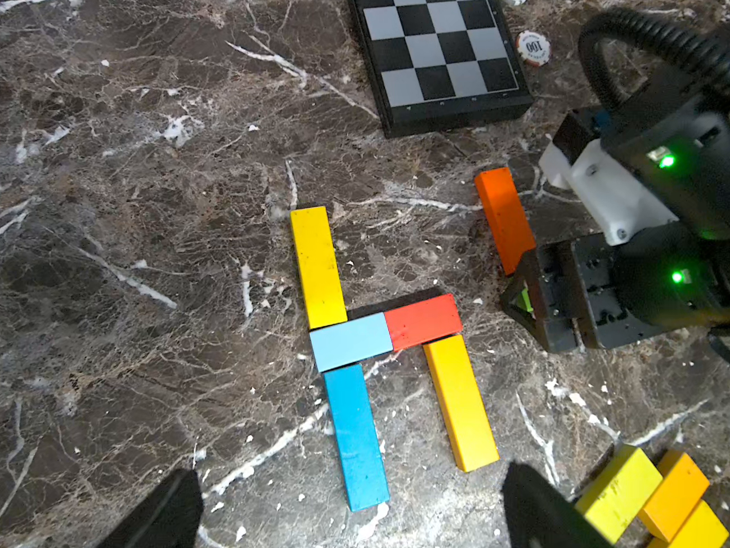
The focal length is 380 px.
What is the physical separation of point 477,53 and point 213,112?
0.247 metres

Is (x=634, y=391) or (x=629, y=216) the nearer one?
(x=629, y=216)

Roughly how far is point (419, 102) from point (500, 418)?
0.258m

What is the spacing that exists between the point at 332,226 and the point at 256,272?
2.88 inches

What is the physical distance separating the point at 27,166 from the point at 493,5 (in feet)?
1.426

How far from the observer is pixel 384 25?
343 millimetres

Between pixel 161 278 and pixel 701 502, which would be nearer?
pixel 161 278

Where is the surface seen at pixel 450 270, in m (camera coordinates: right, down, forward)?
(0.073, -0.004, 0.335)

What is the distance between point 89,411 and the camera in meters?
0.256

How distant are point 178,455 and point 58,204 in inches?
7.95

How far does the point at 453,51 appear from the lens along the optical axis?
13.87 inches

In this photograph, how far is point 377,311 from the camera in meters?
0.313

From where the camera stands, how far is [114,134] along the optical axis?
0.990 feet

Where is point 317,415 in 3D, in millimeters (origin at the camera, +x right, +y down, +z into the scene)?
(-37, 100, 287)

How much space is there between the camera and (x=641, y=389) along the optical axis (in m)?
0.346

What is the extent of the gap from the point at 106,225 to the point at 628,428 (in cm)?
45.6

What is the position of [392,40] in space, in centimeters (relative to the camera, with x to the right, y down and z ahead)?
(2.4, -19.7, 34.1)

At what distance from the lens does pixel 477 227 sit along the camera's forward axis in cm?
35.0

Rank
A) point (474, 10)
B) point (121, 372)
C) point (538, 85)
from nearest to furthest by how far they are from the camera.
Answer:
point (121, 372), point (474, 10), point (538, 85)

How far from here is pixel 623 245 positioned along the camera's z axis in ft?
0.793

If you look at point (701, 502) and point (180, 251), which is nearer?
point (180, 251)

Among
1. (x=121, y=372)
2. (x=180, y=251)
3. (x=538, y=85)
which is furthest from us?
(x=538, y=85)

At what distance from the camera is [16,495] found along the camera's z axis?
0.238m
